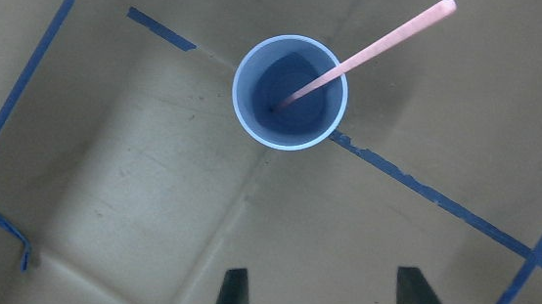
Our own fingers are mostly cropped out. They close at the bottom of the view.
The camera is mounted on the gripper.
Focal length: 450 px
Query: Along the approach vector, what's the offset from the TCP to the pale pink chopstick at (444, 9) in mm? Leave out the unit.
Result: 57
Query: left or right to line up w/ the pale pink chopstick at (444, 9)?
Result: right
